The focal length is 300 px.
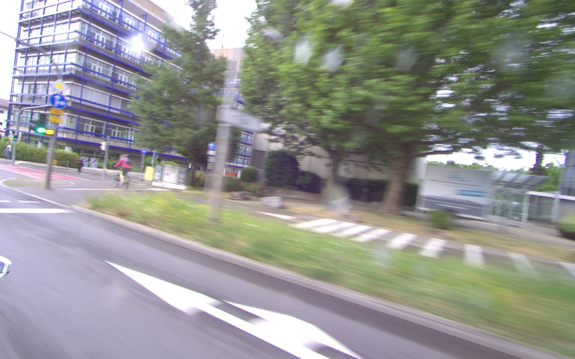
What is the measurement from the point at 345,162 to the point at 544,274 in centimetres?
1573

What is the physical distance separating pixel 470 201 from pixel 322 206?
688 centimetres

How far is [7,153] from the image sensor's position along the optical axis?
33301 millimetres

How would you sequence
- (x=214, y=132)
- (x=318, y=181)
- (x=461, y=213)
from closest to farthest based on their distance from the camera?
(x=461, y=213)
(x=214, y=132)
(x=318, y=181)

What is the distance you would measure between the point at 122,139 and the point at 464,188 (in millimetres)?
43955

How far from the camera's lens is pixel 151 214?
7633 mm

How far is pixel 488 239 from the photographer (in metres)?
10.3

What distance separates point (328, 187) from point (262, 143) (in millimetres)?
10537

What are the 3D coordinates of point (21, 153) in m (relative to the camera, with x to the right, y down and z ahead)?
(-29.81, -3.59, 32.92)

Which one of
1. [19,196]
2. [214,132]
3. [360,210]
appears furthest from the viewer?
[214,132]

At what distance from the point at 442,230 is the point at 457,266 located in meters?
5.91

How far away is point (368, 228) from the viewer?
10415mm

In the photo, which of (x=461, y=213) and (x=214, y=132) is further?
(x=214, y=132)

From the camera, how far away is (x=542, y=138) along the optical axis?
994 cm

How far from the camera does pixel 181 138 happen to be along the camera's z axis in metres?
16.9

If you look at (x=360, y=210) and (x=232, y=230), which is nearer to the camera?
(x=232, y=230)

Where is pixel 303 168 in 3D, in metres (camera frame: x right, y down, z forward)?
(1.23, -1.52, 24.81)

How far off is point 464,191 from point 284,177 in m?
11.8

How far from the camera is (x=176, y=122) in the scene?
16319 mm

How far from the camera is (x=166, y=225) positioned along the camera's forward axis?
6.95m

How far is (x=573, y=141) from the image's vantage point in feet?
34.0

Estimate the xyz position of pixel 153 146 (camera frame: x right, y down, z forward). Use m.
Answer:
(-7.82, -2.30, 17.12)
